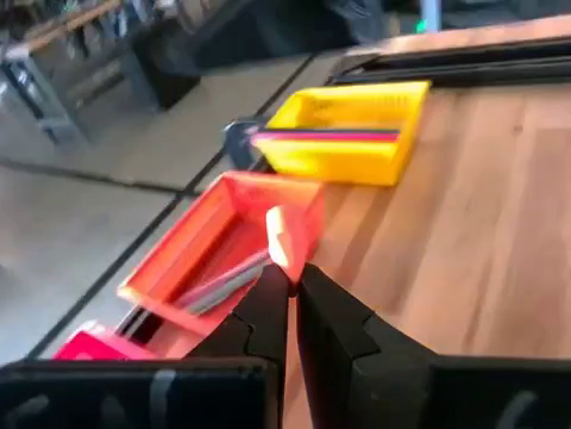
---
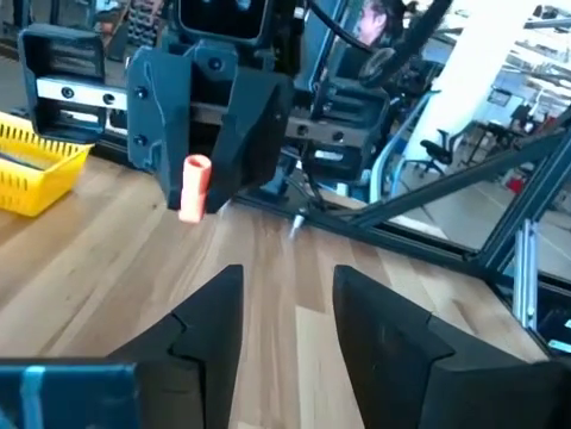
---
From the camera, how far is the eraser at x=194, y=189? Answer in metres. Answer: Around 0.15 m.
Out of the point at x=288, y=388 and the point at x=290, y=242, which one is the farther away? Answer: The point at x=290, y=242.
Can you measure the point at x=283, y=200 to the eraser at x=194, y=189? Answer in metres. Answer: Around 0.41 m.
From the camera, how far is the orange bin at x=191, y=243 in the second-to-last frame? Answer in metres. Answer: Around 0.35 m.
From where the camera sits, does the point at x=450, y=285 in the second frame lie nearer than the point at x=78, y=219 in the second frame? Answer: No.
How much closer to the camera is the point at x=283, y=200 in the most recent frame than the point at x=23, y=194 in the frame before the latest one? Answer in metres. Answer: 2.27 m.
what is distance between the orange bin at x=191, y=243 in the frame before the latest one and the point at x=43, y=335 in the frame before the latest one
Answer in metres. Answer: Around 1.66 m.
